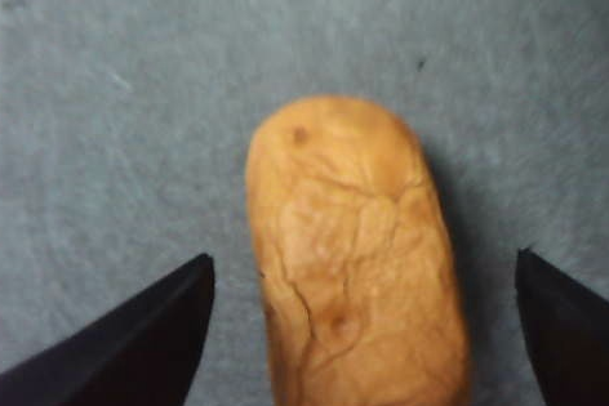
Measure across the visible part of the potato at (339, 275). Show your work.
Real span ≈ 4.4 cm
Edges: (261, 286), (454, 259)
Span in the image = √((454 - 261)² + (286 - 259)²) = 195 px
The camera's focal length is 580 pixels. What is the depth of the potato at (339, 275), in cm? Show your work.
Depth = focal length × real span / span in the image = 580 × 4.4 / 195 = 13.1 cm
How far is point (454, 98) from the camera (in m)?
0.192
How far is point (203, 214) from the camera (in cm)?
17.9
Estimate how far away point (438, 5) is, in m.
0.204
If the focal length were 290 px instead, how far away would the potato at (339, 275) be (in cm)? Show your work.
Depth = focal length × real span / span in the image = 290 × 4.4 / 195 = 6.5 cm
